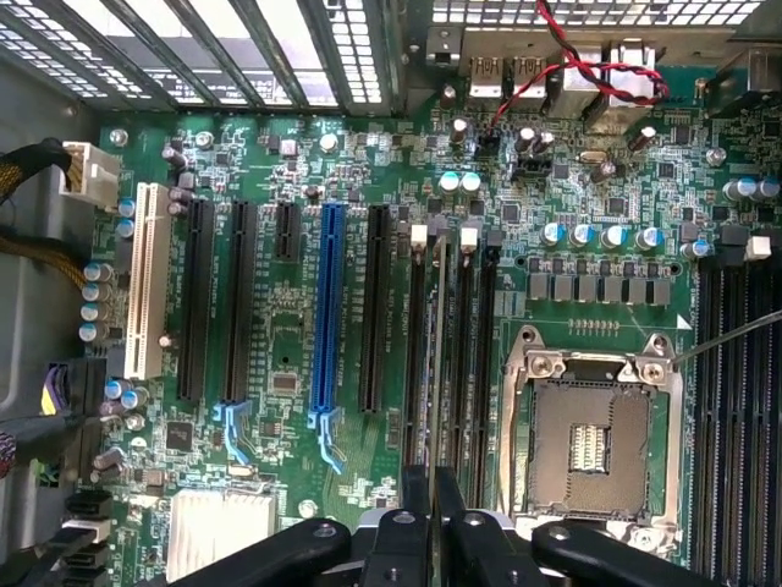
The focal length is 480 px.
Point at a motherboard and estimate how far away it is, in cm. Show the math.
Pixel: (335, 302)
Endpoints: (82, 338), (698, 316)
Size in pixels = sqrt((698 - 82)^2 + (338 - 316)^2) = 616 px
Real size: about 27.3 cm
Depth = focal length * real size / size in pixels = 480 * 27.3 / 616 = 21.3 cm
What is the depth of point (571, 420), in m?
0.21
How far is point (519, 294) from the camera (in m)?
0.21
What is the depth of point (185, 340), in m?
0.21
